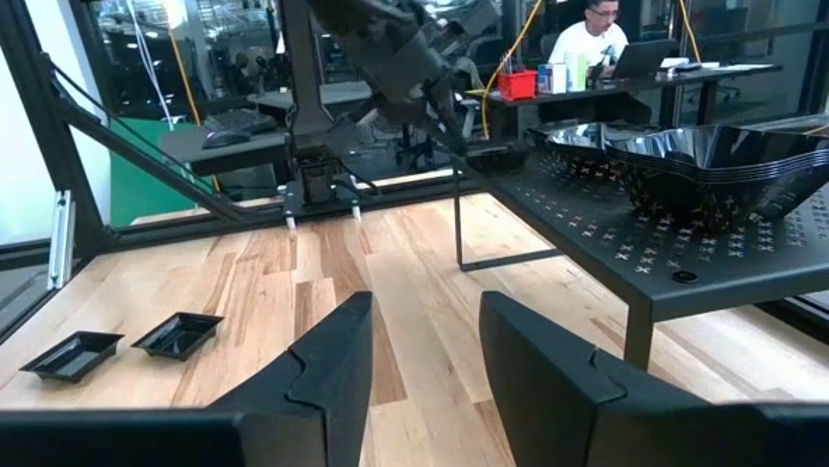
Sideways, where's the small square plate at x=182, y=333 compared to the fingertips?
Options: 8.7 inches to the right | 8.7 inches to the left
8.7 inches to the left
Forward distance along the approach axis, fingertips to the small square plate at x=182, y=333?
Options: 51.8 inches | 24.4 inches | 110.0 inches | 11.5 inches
11.5 inches
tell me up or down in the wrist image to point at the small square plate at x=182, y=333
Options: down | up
down
